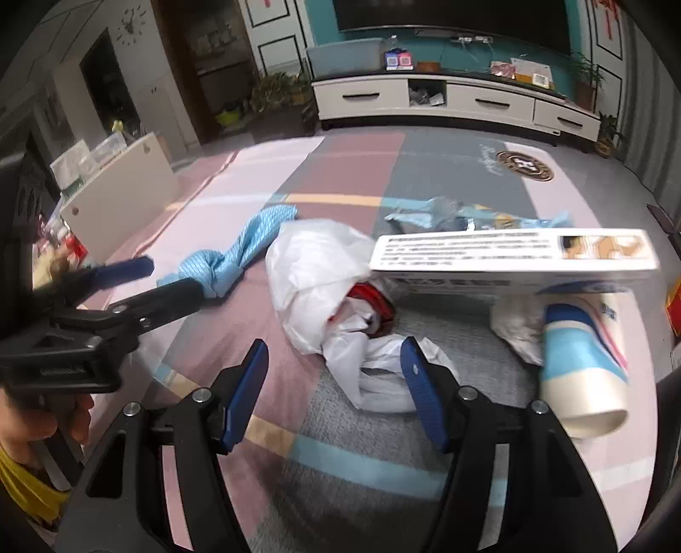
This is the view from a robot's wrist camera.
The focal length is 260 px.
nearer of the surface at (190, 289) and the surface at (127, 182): surface at (190, 289)
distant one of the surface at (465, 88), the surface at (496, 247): surface at (465, 88)
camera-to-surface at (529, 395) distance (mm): 104
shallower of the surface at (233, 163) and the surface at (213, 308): surface at (213, 308)
